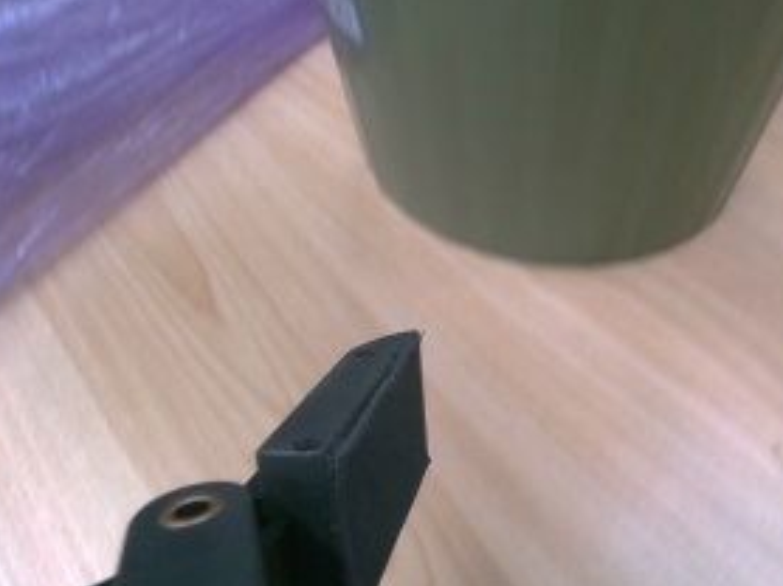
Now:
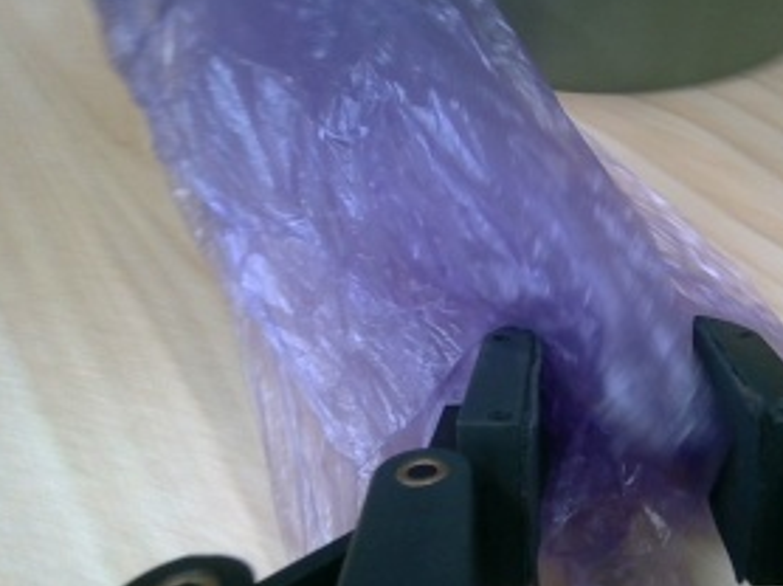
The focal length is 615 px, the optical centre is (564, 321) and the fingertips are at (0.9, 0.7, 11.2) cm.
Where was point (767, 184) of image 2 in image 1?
[683, 342]
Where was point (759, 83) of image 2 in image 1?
[677, 259]
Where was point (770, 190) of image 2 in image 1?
[685, 347]
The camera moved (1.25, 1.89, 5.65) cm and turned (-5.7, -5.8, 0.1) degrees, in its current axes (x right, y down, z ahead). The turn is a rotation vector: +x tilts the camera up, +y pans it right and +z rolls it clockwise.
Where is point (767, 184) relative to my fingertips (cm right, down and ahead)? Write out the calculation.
In image 1: (683, 342)
Lens distortion: small
Corrected for the turn = (683, 342) rotated by (5.7, 5.8, -0.1) degrees = (749, 280)
Disparity in y = 280 - 184 = 96 px
Pixels from centre = 280 - 321 = -41 px
Depth = (focal length * move down - pixels from centre * move ahead) / disparity = (615 * 1.89 - (-41) * 5.65) / 96 = (1162.35 - (-231.65)) / 96 = 1394 / 96 = 14.5 cm
Right of the camera = (x - centre x) * depth / focal length = (767 - 564) * 14.5 / 615 = 4.8 cm
Down from the camera = (y - centre y) * depth / focal length = (184 - 321) * 14.5 / 615 = -3.2 cm
From the fingertips = (right, down, depth) - fingertips = (4.8, -3.2, 14.5) - (0.9, 0.7, 11.2) = (3.9, -3.9, 3.3) cm
Is that point where the fingertips would close? no
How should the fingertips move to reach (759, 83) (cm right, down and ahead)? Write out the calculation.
In image 1: (677, 259)
Lens distortion: small
Corrected for the turn = (677, 259) rotated by (5.7, 5.8, -0.1) degrees = (745, 194)
Disparity in y = 194 - 83 = 111 px
Pixels from centre = 194 - 321 = -127 px
Depth = (focal length * move down - pixels from centre * move ahead) / disparity = (615 * 1.89 - (-127) * 5.65) / 111 = (1162.35 - (-717.55)) / 111 = 1879.9 / 111 = 16.9 cm
Right of the camera = (x - centre x) * depth / focal length = (759 - 564) * 16.9 / 615 = 5.4 cm
Down from the camera = (y - centre y) * depth / focal length = (83 - 321) * 16.9 / 615 = -6.5 cm
From the fingertips = (right, down, depth) - fingertips = (5.4, -6.5, 16.9) - (0.9, 0.7, 11.2) = (4.5, -7.2, 5.7) cm
Is that point where the fingertips would close? no
